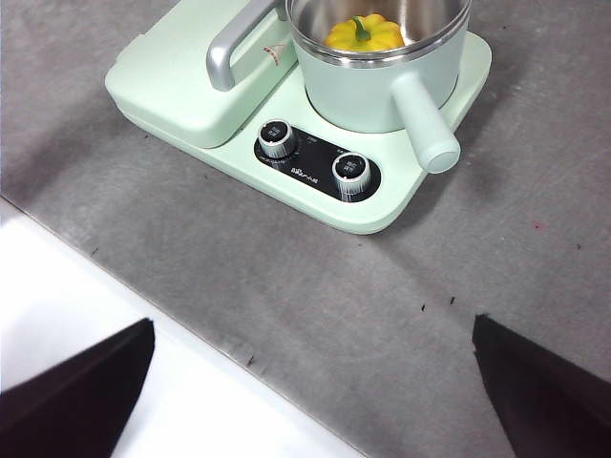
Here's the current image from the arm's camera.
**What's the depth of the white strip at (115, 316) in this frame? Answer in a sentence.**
In camera coordinates, the white strip at (115, 316) has a depth of 16.8 inches.

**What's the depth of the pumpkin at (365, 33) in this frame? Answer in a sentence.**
In camera coordinates, the pumpkin at (365, 33) has a depth of 15.6 inches.

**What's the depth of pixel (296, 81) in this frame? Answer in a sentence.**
In camera coordinates, pixel (296, 81) has a depth of 18.1 inches.

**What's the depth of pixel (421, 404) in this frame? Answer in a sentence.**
In camera coordinates, pixel (421, 404) has a depth of 13.5 inches.

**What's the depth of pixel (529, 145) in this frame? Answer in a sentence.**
In camera coordinates, pixel (529, 145) has a depth of 17.3 inches.

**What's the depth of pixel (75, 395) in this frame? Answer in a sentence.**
In camera coordinates, pixel (75, 395) has a depth of 3.5 inches.

